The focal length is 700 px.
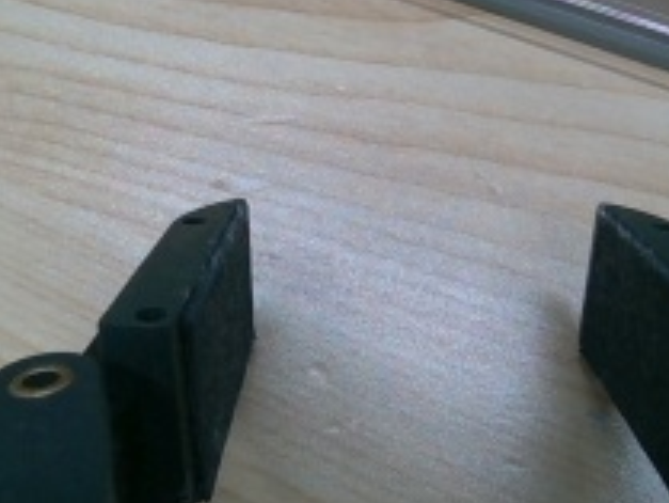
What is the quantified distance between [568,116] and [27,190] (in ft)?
0.320

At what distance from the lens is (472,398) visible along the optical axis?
0.336ft

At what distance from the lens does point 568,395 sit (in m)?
0.102

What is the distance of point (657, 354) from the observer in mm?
74

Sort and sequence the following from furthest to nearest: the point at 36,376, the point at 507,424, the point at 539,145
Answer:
1. the point at 539,145
2. the point at 507,424
3. the point at 36,376

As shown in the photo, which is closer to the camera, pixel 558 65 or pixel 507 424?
pixel 507 424

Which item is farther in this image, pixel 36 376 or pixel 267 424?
pixel 267 424

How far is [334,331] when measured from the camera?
4.26 inches

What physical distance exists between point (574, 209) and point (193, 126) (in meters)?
0.069

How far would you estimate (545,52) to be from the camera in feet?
0.439

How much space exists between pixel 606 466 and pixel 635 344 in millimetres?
27

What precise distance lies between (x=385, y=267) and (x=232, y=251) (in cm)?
3.5

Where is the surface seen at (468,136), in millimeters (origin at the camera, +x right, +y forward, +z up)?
(24, 125, 21)

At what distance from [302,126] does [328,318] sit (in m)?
0.038

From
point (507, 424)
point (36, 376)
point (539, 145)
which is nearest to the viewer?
point (36, 376)

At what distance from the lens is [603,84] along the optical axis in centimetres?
12.9

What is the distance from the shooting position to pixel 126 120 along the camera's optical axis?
129mm

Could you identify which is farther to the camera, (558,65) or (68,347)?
(558,65)

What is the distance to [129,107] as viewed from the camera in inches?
5.13

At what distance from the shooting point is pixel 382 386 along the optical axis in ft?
0.341

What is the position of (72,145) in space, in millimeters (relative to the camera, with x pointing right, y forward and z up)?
(-47, 127, 19)

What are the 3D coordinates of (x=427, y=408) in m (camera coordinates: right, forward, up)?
(0.014, 0.102, -0.023)
